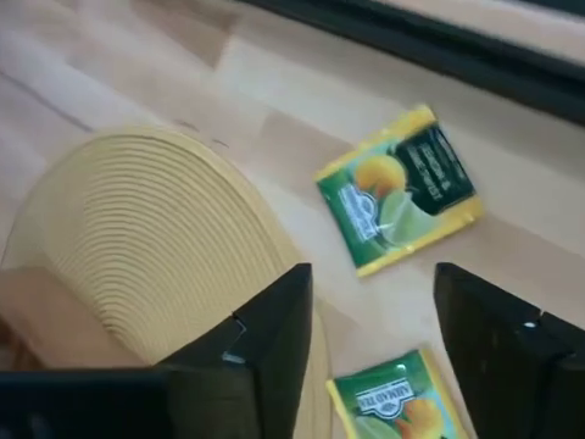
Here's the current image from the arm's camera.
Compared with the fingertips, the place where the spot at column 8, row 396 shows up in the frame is lower.
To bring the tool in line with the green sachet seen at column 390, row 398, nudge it right.
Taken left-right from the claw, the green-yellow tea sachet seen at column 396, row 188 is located 1.7 cm right.
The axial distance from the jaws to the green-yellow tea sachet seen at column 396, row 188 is 11.1 cm.
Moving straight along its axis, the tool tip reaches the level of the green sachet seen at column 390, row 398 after 7.3 cm.
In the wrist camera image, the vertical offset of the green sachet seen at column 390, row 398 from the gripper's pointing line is 11.2 cm down.
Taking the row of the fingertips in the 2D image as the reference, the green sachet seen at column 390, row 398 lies below it.
